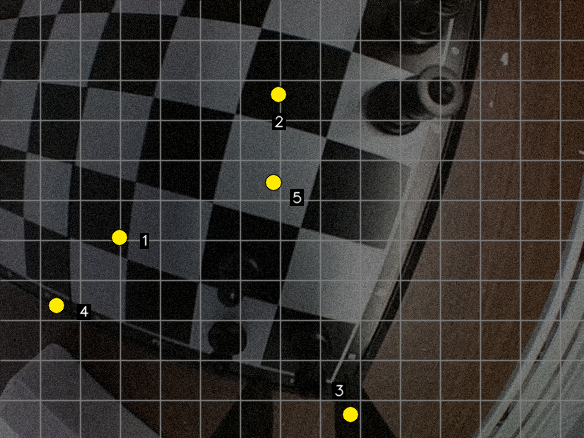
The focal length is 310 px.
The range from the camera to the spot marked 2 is 0.09 m.
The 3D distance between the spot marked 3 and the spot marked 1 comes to 0.10 m.
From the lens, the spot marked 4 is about 0.12 m away.
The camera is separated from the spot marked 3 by 0.07 m.
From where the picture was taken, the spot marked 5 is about 0.10 m away.
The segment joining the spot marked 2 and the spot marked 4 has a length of 0.14 m.
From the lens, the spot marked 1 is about 0.11 m away.
